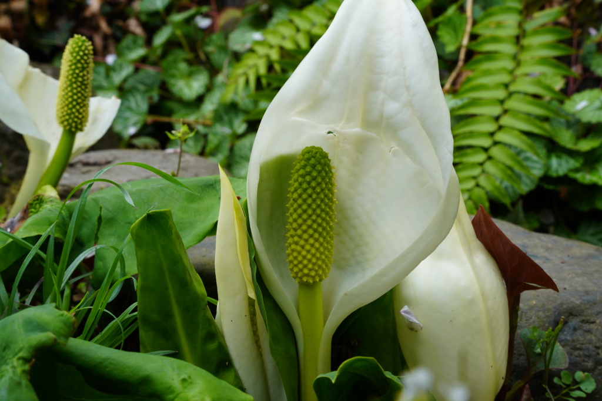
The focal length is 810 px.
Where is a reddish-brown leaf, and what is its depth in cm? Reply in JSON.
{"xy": [509, 258], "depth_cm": 32.6}
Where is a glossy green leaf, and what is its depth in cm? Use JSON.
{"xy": [175, 300], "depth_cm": 30.5}
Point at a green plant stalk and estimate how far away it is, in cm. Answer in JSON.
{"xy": [58, 160], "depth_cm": 46.9}
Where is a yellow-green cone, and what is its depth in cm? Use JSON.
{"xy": [310, 217], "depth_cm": 29.7}
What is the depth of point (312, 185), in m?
0.293
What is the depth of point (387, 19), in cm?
29.6
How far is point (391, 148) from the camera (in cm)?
30.8
